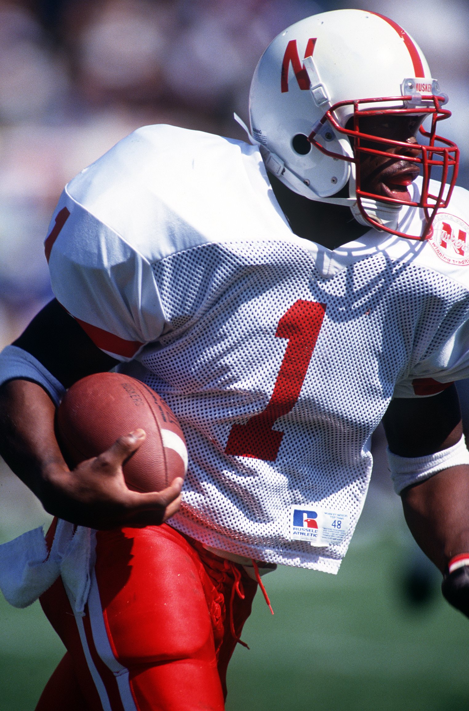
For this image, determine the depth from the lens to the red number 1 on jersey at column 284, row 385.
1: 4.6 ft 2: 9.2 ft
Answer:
1
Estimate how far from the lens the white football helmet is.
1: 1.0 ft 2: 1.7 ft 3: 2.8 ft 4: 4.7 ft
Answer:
4
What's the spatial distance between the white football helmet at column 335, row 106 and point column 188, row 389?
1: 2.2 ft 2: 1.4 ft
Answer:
2
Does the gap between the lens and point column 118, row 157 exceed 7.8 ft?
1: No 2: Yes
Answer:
1
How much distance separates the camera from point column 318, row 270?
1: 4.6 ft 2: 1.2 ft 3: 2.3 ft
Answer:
1
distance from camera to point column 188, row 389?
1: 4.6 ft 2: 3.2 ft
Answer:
1
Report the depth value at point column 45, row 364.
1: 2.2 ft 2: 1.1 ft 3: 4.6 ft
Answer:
3
